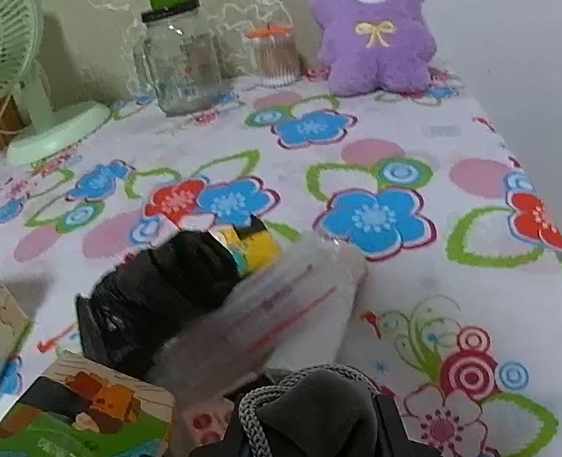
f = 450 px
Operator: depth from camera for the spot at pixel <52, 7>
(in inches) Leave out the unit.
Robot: 23.8
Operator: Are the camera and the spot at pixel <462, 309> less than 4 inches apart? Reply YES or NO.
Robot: NO
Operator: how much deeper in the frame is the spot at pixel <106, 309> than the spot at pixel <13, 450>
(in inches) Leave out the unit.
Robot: 3.6
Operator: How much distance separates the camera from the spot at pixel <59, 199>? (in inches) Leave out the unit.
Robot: 16.9
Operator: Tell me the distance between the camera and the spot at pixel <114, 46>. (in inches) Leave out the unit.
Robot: 25.3
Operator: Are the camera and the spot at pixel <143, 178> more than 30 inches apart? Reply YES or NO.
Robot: NO
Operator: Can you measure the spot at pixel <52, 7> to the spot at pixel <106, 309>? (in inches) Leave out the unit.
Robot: 25.2
